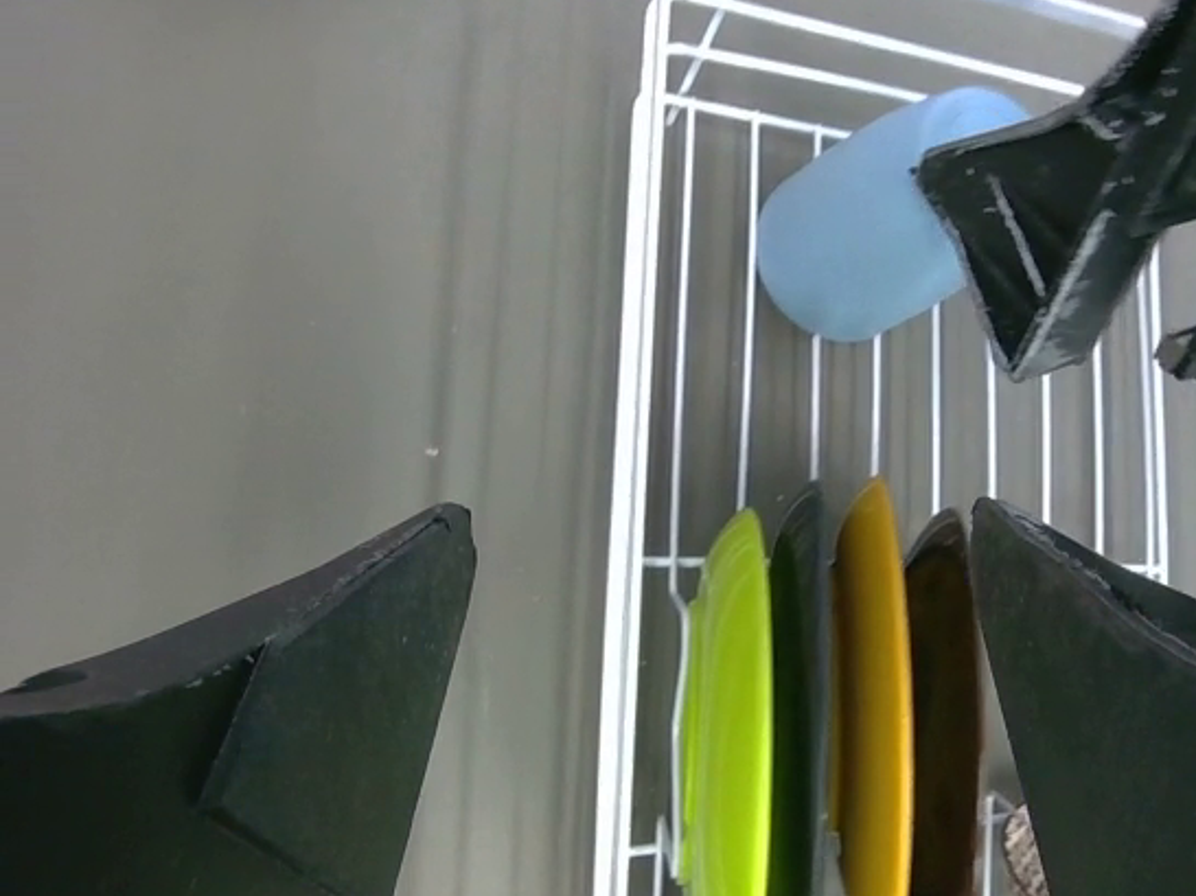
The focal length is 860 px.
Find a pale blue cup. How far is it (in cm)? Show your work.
Location: (859, 257)
Edges: (855, 134), (952, 293)
Size in pixels = √((952 - 855)² + (293 - 134)²) = 186 px
Real size ≈ 6.7 cm
Depth = focal length × real size / size in pixels = 860 × 6.7 / 186 = 31.0 cm
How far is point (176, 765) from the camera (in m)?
0.07
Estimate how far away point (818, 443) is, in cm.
38.8
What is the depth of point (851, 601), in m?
0.25
